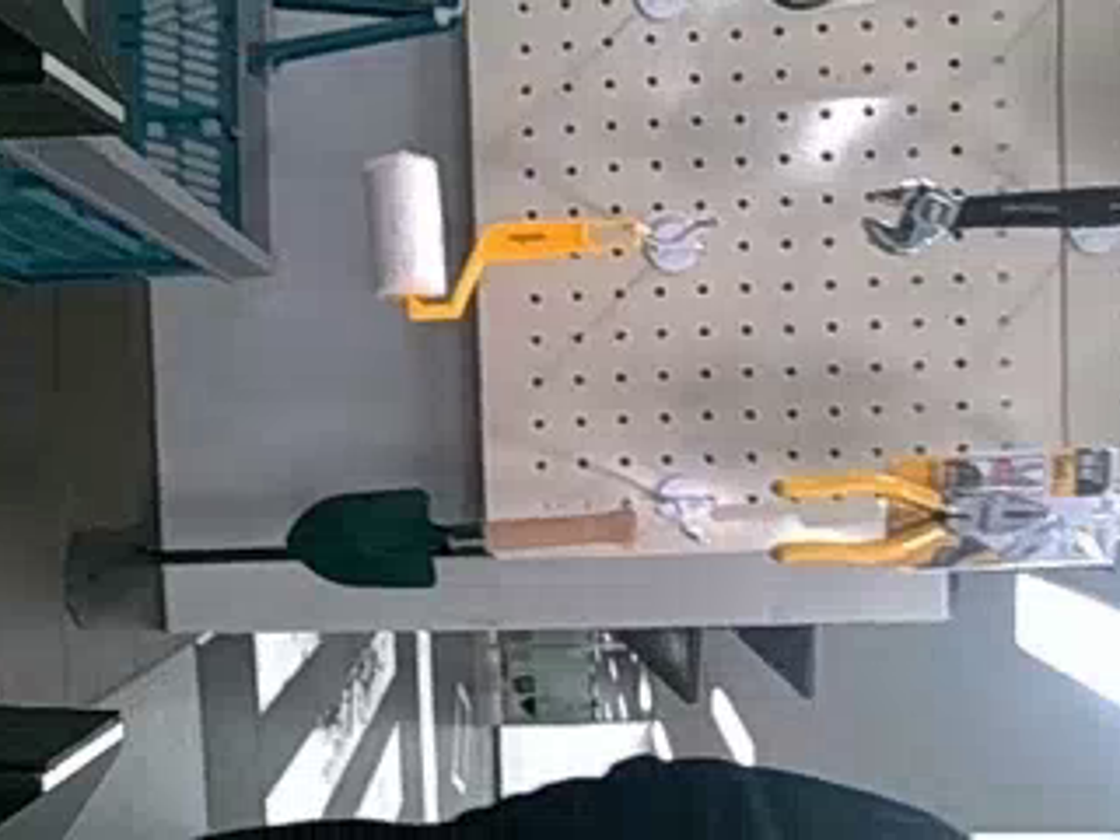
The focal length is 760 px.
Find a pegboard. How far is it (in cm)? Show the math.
Location: (824, 355)
Opposite edges: (493, 278), (1060, 266)
Size in the image = sqrt((1060 - 493)^2 + (278 - 266)^2) = 567 px
Real size ≈ 38.6 cm
Distance from the camera = focal length * real size / size in the image = 760 * 38.6 / 567 = 51.7 cm
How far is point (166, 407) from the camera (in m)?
0.586
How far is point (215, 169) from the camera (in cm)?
43.4
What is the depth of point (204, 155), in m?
0.435
